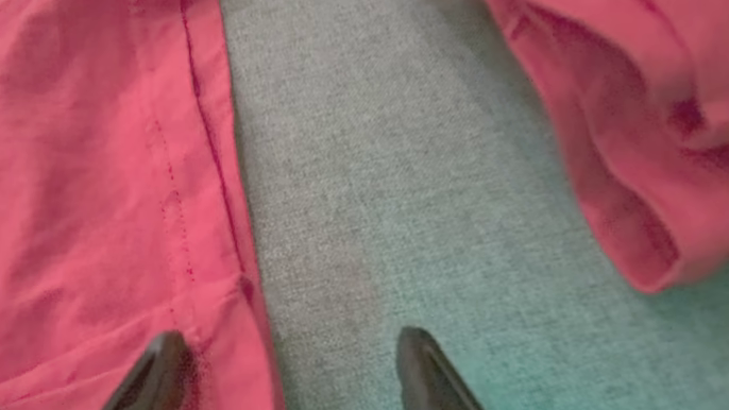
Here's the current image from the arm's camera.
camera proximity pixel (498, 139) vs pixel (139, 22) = pixel (498, 139)
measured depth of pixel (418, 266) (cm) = 12.1
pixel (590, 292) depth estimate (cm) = 11.6
